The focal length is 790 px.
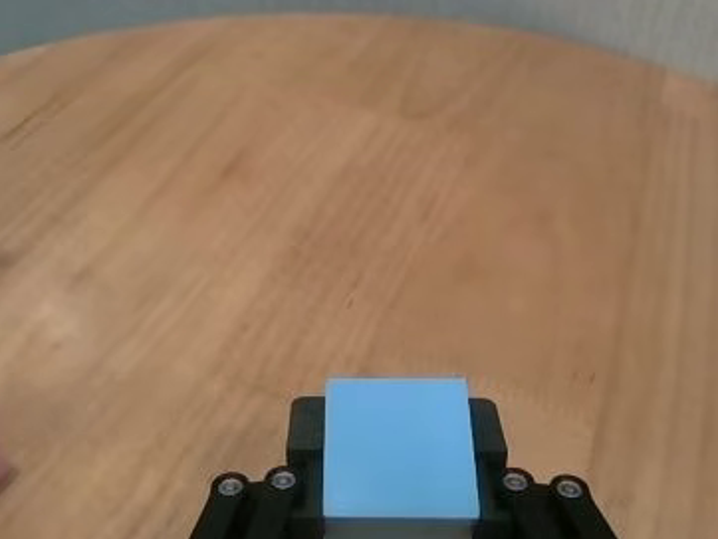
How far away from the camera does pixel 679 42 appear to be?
1.322ft

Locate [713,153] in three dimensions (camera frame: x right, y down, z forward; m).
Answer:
(0.161, -0.053, 0.357)

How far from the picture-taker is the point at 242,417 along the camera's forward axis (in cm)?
24.5

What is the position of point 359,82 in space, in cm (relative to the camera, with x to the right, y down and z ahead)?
(0.0, -9.5, 39.0)

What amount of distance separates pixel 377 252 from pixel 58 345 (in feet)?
0.392

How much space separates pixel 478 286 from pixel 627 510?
0.308ft

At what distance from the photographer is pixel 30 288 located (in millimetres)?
279

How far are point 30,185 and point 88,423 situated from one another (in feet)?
0.413

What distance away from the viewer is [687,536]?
0.734 feet

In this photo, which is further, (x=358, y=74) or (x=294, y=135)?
(x=358, y=74)

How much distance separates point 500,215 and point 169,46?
206mm

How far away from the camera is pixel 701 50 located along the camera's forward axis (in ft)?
1.308

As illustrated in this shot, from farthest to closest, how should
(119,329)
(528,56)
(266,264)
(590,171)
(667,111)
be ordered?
(528,56) > (667,111) > (590,171) > (266,264) > (119,329)

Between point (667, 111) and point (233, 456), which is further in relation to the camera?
point (667, 111)

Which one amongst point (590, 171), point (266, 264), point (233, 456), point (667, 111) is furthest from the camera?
point (667, 111)

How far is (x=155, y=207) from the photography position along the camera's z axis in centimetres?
31.5

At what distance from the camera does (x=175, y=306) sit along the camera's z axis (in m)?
0.276

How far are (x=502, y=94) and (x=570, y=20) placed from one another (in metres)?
0.082

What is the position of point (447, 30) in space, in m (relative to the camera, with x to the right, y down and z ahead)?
(0.049, -0.135, 0.434)

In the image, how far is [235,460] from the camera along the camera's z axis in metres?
0.234

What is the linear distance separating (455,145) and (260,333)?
0.138 m

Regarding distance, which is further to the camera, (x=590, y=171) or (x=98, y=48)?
(x=98, y=48)

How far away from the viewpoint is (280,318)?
0.902 ft
